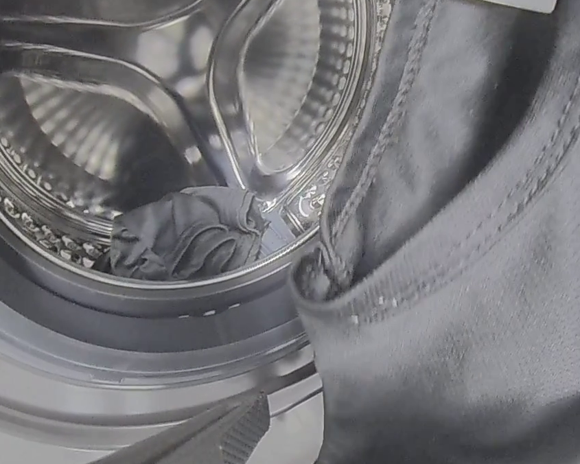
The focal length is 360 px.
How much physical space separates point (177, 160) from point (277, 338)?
0.30m

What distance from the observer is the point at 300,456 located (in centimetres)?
37.0

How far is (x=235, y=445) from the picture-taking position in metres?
0.10

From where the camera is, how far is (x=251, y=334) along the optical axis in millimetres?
261

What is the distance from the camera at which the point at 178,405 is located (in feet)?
0.83

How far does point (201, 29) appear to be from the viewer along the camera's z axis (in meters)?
0.38

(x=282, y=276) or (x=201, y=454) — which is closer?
(x=201, y=454)

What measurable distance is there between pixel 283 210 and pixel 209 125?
0.17 metres

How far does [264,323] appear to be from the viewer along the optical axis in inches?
10.58

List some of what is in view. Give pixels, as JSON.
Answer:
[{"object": "cloth", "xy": [538, 174]}]

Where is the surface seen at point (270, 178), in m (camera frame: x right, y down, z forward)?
(-0.031, -0.077, 0.539)

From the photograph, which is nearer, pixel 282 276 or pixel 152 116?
pixel 282 276

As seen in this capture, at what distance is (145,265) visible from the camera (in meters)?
0.36

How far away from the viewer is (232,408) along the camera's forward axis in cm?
9.9

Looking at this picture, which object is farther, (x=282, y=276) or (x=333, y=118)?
(x=333, y=118)

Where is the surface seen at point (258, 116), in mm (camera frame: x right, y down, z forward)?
(-47, -152, 479)

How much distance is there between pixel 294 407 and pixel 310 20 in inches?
17.71

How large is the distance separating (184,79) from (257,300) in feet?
0.88
